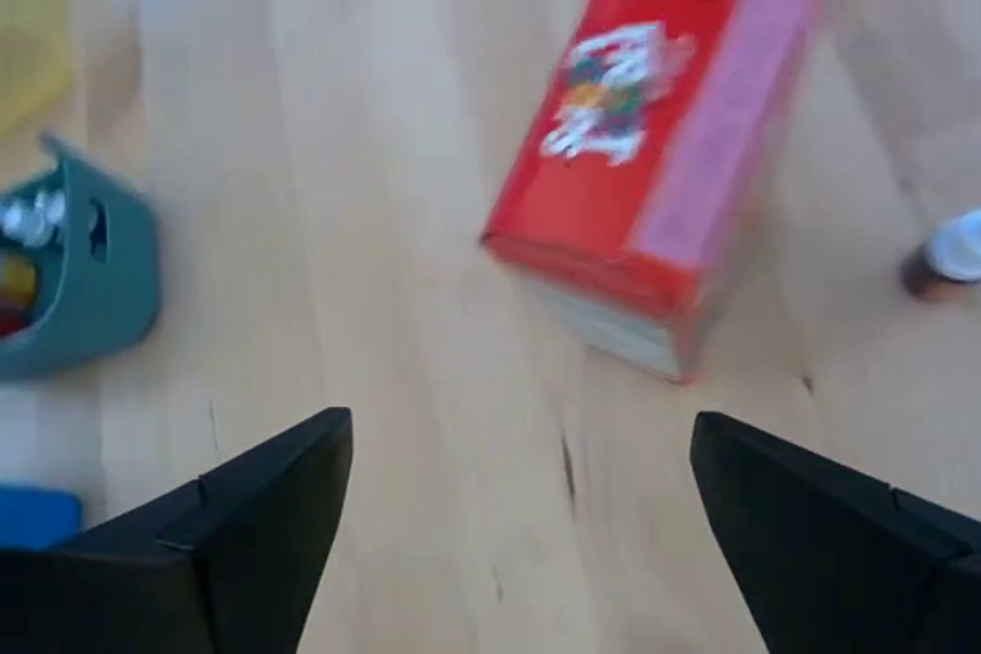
> Viewing the camera frame through a mirror by mistake, on which side of the gripper would the small white-capped bottle at (x=974, y=246) seem to be, right or left?
A) left B) right
A
> Which direction of camera yaw, right or left, would bring the small white-capped bottle at (x=974, y=246) closer to the middle of the image?
A) right B) left
A
